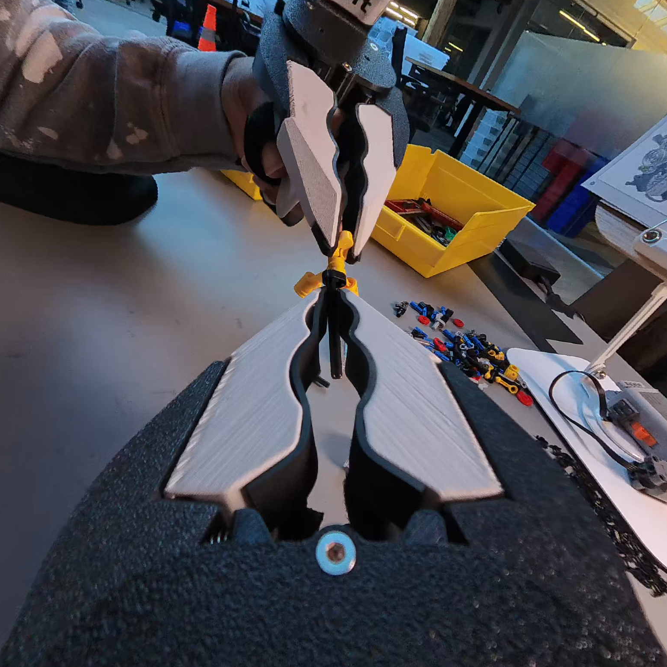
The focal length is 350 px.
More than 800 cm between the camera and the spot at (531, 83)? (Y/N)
N
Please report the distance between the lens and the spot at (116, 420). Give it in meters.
It's 0.189 m away.
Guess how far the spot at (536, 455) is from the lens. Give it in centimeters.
It's about 7.1 cm away.
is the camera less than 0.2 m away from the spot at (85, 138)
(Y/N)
N
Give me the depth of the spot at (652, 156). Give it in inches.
Maybe 12.1 in.
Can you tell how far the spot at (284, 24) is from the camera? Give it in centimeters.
It's 18.0 cm away.
